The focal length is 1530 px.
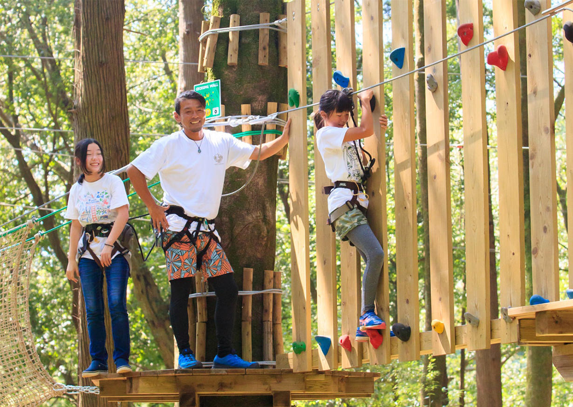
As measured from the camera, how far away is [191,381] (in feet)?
31.3

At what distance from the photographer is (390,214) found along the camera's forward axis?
33719mm

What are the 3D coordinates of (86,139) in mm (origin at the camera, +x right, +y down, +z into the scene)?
(-1388, -442, 10648)

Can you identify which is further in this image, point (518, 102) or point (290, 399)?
point (290, 399)

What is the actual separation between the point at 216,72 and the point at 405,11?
2746mm

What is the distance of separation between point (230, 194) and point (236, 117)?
0.56 meters

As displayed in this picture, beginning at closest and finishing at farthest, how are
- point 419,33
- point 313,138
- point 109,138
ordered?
point 109,138
point 419,33
point 313,138

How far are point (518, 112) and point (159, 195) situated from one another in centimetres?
2243

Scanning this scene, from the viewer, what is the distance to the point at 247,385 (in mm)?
9578

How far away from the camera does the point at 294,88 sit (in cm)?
1026

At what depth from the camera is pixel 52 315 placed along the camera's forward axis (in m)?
31.5

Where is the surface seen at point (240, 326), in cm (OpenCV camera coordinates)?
(-32, 86, 1069)

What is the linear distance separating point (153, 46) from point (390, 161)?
651 cm

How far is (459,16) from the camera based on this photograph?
8492mm

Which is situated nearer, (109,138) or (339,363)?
(339,363)

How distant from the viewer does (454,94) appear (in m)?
24.9

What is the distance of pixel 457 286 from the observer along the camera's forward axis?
39.7 meters

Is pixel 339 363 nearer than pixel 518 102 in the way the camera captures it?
No

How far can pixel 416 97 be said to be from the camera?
2294 cm

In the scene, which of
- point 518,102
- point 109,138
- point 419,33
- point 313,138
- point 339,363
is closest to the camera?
point 518,102

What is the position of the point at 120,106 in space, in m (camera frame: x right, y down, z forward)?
(-1.78, -1.04, 16.42)

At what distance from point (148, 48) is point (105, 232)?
80.6 ft

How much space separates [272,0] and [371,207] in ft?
9.10
